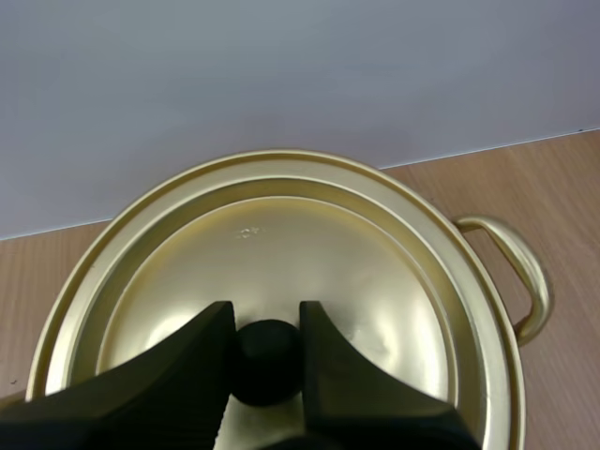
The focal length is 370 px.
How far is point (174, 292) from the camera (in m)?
0.15
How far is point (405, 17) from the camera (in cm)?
14.2
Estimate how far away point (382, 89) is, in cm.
18.0
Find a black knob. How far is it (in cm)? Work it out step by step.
Pixel: (266, 366)
Edges: (267, 320), (267, 405)
Size in pixels = 405 - 320 = 85 px
True size ≈ 2.6 cm
Distance from the camera = focal length · true size / size in pixels = 370 · 2.6 / 85 = 11.3 cm
